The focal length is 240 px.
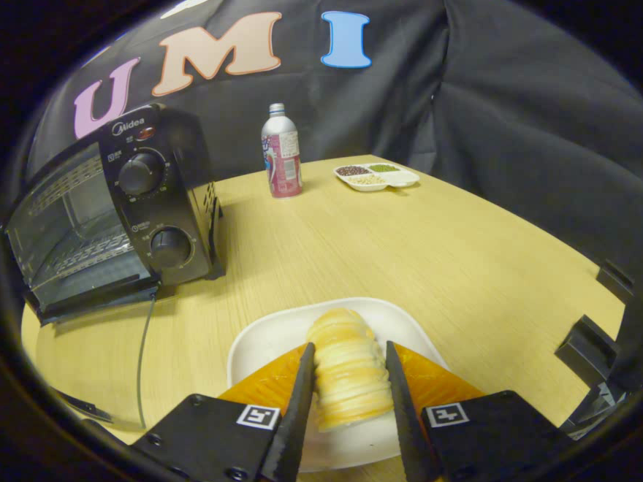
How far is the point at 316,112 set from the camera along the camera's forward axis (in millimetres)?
592

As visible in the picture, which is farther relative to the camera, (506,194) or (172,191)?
(506,194)

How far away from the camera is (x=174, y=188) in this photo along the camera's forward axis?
16.1 cm

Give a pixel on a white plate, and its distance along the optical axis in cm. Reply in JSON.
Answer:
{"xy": [261, 341], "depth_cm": 16.4}

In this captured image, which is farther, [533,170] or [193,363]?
[533,170]

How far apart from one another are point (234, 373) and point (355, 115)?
742 mm

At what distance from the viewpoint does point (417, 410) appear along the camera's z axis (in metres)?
0.06

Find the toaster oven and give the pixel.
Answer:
(107, 216)

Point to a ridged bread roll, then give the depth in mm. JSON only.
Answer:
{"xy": [348, 376], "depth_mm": 101}

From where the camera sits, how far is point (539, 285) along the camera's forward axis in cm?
17.4

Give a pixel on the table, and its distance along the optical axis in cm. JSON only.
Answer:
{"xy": [465, 274], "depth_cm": 20.9}

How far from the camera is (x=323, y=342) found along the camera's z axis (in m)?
0.13

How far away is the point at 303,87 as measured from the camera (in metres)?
0.53

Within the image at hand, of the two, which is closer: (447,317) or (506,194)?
(447,317)

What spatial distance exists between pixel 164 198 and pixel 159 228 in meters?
0.03

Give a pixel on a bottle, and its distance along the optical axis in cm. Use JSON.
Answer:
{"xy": [281, 155], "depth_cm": 38.8}

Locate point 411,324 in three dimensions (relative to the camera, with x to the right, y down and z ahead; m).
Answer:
(0.063, 0.069, 0.154)

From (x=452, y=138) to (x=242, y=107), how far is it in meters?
0.68

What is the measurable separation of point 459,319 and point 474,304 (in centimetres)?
2.6

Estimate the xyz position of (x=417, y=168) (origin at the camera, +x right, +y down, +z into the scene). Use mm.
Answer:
(347, -317, 802)

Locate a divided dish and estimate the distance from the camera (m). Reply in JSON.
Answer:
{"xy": [378, 176], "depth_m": 0.443}

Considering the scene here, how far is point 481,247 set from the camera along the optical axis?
242 mm

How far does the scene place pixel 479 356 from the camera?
5.23 inches
